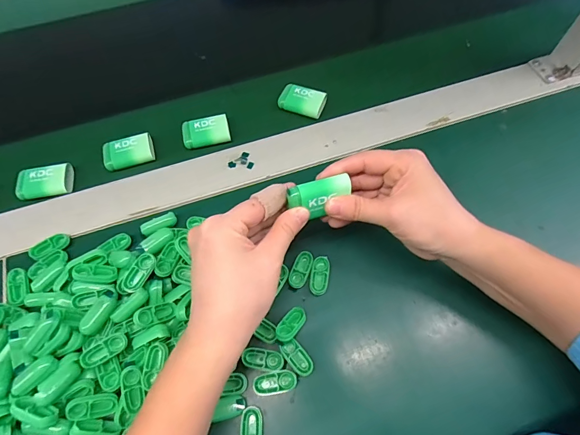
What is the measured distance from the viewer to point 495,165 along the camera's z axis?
0.387 m

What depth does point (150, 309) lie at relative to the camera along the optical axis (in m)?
0.283

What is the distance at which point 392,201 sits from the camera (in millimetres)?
267

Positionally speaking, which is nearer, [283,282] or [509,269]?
[509,269]

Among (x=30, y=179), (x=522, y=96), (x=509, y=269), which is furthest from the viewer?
(x=522, y=96)

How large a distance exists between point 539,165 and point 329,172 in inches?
10.10

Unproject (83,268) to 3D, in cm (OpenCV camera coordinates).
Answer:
(-17.5, 4.3, 30.0)

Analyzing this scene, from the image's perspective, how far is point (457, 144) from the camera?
1.296ft

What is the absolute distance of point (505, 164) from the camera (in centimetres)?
38.4

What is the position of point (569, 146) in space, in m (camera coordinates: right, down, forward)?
(0.303, -0.077, 0.383)

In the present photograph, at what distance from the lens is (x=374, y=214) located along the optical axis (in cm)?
26.6

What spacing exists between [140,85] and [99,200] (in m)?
0.973

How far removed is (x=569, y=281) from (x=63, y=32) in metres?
1.263

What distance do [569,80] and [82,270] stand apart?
1.807 feet

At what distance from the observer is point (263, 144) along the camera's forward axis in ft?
1.263

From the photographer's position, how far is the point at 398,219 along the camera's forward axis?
25.9 centimetres

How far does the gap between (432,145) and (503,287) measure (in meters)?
0.189

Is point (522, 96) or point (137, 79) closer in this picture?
point (522, 96)

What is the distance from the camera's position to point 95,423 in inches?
10.33

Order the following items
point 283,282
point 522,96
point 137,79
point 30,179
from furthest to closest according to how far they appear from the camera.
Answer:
point 137,79 > point 522,96 > point 30,179 > point 283,282

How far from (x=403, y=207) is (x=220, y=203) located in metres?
0.180

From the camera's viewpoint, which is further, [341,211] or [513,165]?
[513,165]

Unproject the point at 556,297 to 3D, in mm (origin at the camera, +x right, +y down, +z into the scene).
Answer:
(185, 56, 245)
